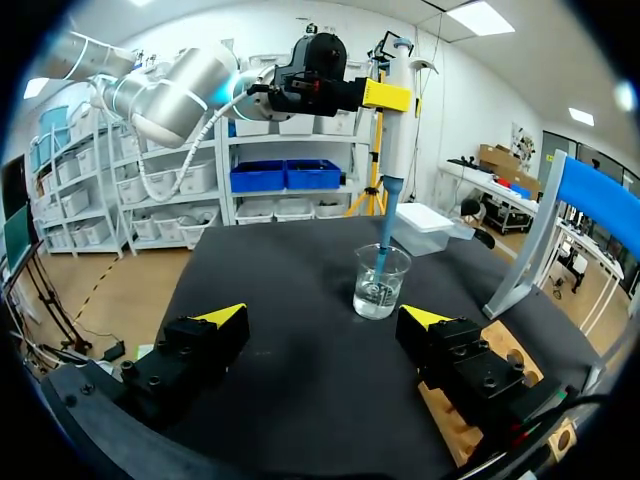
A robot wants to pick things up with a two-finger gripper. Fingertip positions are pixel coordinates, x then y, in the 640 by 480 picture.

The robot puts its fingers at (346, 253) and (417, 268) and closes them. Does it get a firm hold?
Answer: Yes

